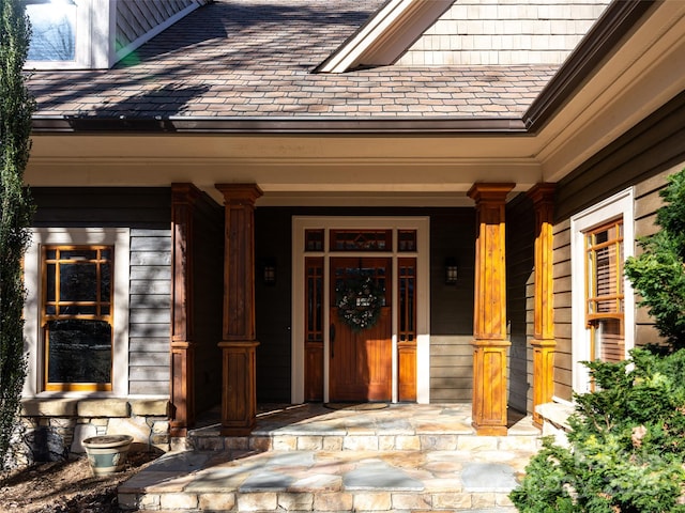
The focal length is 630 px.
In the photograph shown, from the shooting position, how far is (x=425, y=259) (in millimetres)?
7410

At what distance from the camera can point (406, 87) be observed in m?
5.46

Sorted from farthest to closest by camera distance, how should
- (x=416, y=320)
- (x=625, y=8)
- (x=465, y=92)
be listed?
(x=416, y=320), (x=465, y=92), (x=625, y=8)

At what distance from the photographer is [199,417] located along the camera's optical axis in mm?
6113

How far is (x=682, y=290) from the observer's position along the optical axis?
2.66 m

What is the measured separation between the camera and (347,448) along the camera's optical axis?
5.38m

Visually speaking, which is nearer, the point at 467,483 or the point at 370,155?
the point at 467,483

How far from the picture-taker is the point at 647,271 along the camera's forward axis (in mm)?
2693

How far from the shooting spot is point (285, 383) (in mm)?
7387

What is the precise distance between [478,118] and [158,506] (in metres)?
3.59

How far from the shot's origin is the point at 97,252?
583 centimetres

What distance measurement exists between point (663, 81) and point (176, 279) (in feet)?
13.3

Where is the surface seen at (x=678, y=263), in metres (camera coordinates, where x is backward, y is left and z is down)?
(-2.72, -1.45, 0.03)

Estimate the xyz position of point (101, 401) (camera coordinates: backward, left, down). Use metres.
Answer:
(-5.59, 2.15, 1.29)

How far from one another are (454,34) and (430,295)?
293 centimetres

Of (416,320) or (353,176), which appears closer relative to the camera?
(353,176)

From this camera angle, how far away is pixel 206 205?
6.61 m

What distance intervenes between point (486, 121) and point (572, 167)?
0.91 meters

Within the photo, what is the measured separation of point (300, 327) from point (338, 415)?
1.38m

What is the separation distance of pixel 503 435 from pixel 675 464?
10.1 feet

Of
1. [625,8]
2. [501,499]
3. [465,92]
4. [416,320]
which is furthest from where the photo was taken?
[416,320]

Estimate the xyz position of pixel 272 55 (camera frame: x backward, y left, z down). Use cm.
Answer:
(-652, 73, -210)

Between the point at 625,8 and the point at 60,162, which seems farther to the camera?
the point at 60,162
